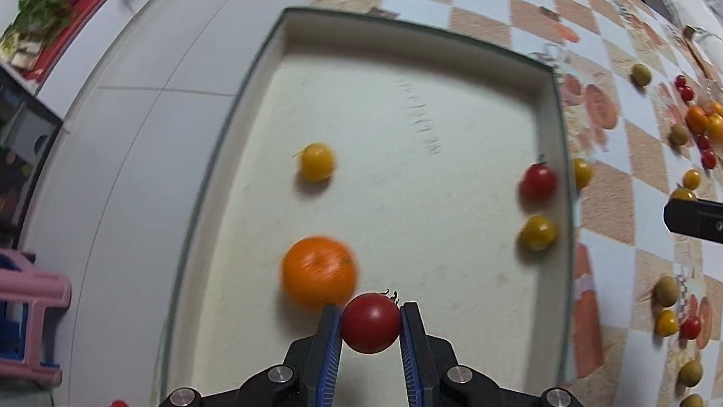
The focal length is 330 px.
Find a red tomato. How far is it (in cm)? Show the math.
Pixel: (372, 316)
Edge pixels: (370, 292), (370, 353)
Size in pixels = 353 - 292 = 61 px
Actual size ≈ 2.2 cm
Distance from the camera = focal length * actual size / size in pixels = 330 * 2.2 / 61 = 11.9 cm
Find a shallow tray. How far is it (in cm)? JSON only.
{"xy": [433, 122], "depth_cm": 20.9}
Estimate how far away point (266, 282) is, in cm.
17.6
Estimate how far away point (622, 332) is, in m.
0.182
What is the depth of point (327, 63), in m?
0.218
